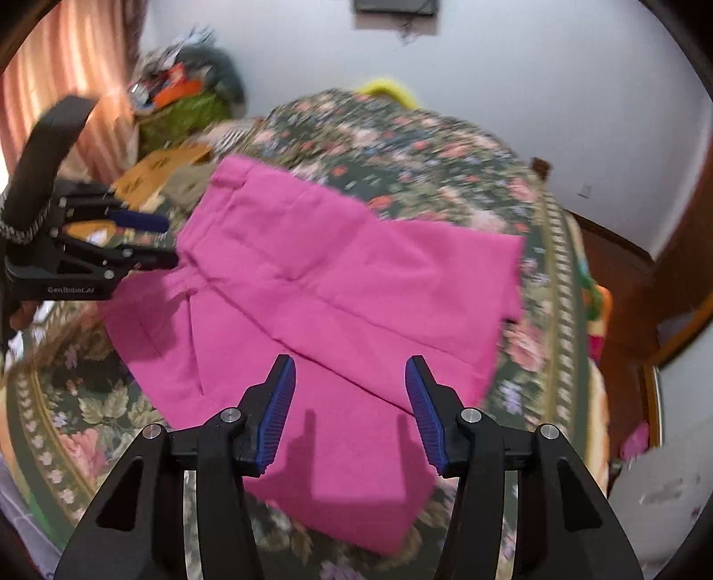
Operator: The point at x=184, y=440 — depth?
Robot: 6.6 centimetres.
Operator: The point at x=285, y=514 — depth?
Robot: 11.9 centimetres.
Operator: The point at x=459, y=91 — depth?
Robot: 101.9 centimetres.
